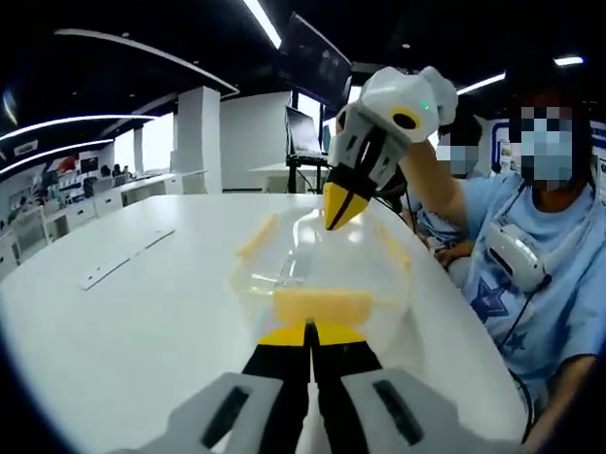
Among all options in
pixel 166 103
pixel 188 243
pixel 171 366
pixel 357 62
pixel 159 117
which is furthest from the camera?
pixel 159 117

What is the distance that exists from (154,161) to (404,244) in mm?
6315

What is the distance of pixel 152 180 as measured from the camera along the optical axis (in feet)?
8.033

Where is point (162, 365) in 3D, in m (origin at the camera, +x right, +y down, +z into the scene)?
(-0.127, 0.124, 0.120)

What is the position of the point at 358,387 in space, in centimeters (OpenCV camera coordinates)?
(1.7, 5.0, 4.8)

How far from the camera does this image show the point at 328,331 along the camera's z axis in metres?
0.095

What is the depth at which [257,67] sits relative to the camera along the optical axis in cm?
306.8

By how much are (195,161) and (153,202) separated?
3453 millimetres

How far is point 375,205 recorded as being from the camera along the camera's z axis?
2.102ft

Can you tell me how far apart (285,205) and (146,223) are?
448mm

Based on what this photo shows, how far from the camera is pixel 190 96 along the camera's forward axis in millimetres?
3188

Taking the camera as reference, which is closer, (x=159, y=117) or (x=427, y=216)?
(x=427, y=216)

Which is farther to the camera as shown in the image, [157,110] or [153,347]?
[157,110]

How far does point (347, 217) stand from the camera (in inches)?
8.08

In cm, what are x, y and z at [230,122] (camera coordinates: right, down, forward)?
(-176.1, -251.0, 424.9)

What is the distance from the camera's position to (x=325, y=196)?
20.5 centimetres

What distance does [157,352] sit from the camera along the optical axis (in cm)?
13.1

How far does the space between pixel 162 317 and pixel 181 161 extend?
453.3cm

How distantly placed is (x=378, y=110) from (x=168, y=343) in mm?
296

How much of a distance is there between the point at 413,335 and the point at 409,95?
21.6cm

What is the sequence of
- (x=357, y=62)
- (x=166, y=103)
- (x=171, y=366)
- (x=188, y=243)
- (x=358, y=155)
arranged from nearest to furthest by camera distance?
1. (x=171, y=366)
2. (x=358, y=155)
3. (x=188, y=243)
4. (x=357, y=62)
5. (x=166, y=103)

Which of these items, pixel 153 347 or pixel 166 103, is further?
pixel 166 103

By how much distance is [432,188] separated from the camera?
1.049 feet
